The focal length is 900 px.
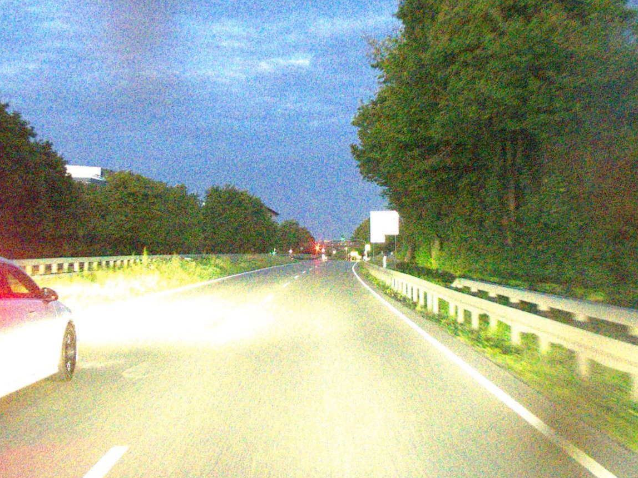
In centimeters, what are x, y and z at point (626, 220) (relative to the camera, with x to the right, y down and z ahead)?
(570, -32, 1657)

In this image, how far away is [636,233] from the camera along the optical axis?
16.7 m

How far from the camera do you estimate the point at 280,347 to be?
1391 centimetres

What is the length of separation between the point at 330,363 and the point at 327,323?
667 cm

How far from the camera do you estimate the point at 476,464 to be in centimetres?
642

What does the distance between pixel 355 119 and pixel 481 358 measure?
35726 mm

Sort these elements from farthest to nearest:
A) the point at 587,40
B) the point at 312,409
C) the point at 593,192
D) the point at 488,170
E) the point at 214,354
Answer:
the point at 488,170
the point at 587,40
the point at 593,192
the point at 214,354
the point at 312,409

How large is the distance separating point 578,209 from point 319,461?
13578 millimetres

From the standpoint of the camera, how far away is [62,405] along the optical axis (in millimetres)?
8724

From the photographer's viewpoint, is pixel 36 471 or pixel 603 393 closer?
pixel 36 471

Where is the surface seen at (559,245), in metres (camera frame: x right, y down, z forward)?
(5.28, 0.13, 19.63)

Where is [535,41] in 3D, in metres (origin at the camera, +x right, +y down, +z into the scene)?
(4.45, -3.85, 18.41)

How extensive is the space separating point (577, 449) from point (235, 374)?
4872 mm

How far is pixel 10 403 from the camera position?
28.2 feet

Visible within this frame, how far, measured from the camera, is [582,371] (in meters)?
11.6

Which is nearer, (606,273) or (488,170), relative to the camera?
(606,273)

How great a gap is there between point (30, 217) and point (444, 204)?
99.1 feet

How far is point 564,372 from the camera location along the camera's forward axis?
444 inches

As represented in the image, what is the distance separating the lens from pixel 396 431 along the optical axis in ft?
24.9

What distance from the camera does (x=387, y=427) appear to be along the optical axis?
25.4ft

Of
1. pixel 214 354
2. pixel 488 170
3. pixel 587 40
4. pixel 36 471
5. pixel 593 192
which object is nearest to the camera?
pixel 36 471

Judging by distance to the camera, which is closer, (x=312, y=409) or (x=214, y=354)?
(x=312, y=409)

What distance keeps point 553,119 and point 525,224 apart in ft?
17.1
